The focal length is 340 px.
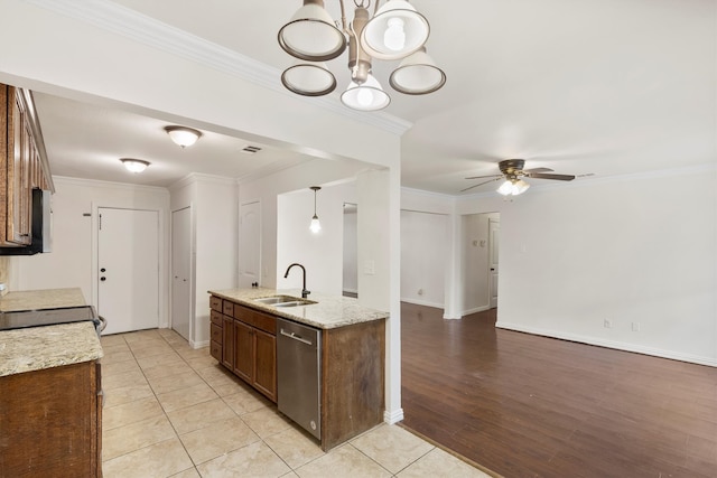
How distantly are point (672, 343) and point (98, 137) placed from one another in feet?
22.3

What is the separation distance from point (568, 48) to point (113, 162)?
4.50 meters

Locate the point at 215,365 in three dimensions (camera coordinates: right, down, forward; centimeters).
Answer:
(-164, 146, 388)

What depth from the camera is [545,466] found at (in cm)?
216

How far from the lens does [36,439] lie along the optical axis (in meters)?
1.33

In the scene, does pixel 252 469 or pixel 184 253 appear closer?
pixel 252 469

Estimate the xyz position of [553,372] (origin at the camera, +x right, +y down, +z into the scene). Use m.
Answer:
(2.19, 1.50, 3.79)

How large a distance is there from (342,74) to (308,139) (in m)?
0.45

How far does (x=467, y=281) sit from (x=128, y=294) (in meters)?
6.07

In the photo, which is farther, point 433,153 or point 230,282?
point 230,282

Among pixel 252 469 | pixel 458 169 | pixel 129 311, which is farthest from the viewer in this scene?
pixel 129 311

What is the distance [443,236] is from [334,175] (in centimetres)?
511

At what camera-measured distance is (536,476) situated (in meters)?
2.07

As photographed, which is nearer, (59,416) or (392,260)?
(59,416)

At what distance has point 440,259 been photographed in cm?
790

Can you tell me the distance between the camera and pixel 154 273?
219 inches

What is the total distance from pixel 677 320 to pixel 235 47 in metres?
5.64

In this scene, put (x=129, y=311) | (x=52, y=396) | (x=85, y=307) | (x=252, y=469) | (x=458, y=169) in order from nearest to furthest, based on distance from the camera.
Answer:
(x=52, y=396)
(x=252, y=469)
(x=85, y=307)
(x=458, y=169)
(x=129, y=311)

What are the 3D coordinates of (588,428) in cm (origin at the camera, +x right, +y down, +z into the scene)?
(179, 147, 262)

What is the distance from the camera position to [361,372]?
97.9 inches

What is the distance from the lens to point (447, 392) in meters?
3.22

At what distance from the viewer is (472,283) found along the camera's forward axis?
704 cm

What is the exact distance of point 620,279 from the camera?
4688mm
